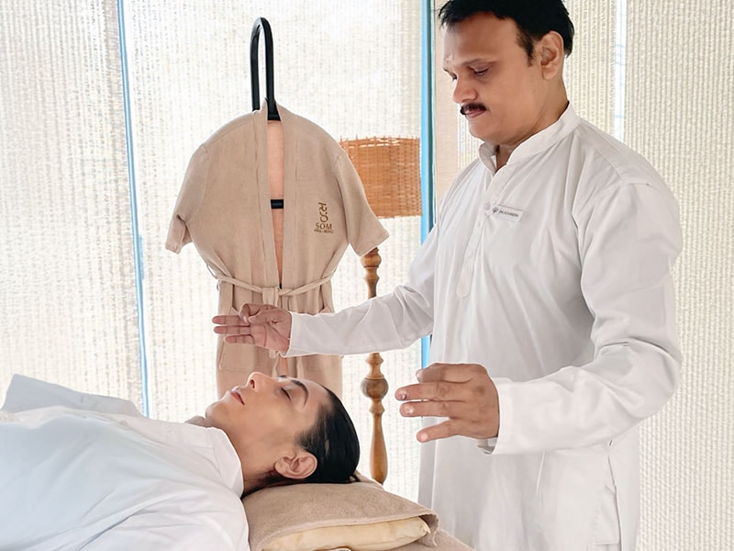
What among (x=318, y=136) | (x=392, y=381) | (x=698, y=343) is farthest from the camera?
(x=392, y=381)

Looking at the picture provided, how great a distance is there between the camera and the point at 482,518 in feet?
5.15

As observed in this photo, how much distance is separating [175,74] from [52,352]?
1.07 meters

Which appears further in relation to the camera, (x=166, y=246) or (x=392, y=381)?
(x=392, y=381)

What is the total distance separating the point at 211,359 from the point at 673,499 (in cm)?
164

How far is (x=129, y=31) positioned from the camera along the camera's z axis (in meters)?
2.54

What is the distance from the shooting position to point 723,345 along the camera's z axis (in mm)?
1885

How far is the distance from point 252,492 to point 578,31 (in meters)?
1.73

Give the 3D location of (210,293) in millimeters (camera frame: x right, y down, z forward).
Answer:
(-592, 68, 2760)

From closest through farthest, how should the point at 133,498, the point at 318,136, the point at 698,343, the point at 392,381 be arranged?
the point at 133,498 < the point at 698,343 < the point at 318,136 < the point at 392,381

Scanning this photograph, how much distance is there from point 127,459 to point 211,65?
1.69 meters

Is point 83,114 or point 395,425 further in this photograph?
point 395,425

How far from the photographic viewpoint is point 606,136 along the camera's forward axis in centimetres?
153

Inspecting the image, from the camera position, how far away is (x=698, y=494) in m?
1.98

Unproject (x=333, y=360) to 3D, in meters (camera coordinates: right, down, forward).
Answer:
(-0.11, 0.28, 2.41)

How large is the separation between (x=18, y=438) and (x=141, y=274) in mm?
1316

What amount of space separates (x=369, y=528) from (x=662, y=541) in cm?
114

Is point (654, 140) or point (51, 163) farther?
point (51, 163)

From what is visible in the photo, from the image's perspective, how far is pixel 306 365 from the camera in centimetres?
240

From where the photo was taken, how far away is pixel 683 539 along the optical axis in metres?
2.04

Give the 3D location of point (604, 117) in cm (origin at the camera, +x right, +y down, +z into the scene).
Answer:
(73, -49, 226)

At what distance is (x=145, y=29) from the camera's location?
2559 millimetres

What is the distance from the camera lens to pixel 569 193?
4.78 feet
